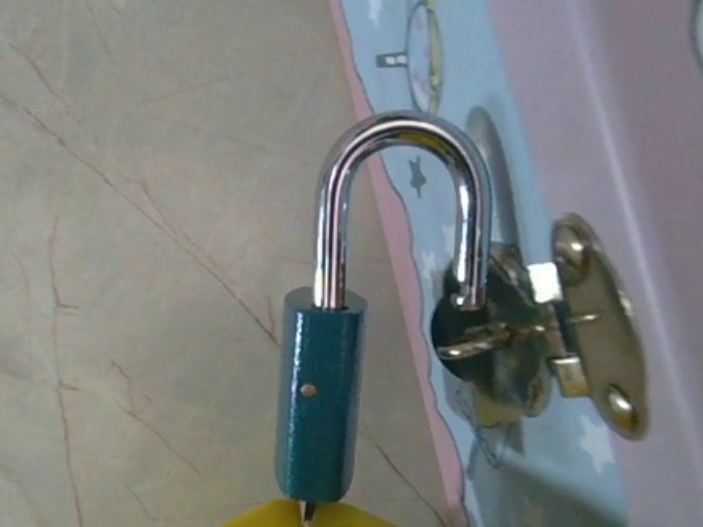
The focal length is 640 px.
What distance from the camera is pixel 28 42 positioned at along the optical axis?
0.12 m

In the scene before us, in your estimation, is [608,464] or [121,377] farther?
[121,377]

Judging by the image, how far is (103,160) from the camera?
0.383 ft

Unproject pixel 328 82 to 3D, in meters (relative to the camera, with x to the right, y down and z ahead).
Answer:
(-0.005, -0.036, 0.129)

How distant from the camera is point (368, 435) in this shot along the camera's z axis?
120 mm

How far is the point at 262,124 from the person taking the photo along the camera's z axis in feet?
0.41

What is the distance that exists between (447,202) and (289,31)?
0.190 ft

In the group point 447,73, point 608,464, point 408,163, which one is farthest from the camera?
point 408,163

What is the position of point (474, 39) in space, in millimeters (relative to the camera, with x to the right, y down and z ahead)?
(14, -26, 75)

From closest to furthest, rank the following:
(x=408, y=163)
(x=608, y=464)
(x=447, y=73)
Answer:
(x=608, y=464), (x=447, y=73), (x=408, y=163)

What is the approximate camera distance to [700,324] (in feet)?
0.18

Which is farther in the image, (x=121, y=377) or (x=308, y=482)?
(x=121, y=377)

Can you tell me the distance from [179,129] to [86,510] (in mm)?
73

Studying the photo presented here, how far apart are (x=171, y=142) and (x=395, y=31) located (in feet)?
0.15

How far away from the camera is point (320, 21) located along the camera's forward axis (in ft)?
0.43

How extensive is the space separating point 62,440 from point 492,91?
0.09 metres

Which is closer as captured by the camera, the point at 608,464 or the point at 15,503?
the point at 608,464

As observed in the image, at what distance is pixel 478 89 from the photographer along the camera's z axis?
77mm

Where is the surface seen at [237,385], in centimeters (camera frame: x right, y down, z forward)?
(-2.1, 2.3, 11.6)

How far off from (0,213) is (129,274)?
26 mm

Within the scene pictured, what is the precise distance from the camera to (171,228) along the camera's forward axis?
118 mm

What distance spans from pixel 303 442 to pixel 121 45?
0.281 ft

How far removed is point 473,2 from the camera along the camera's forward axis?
7.4cm
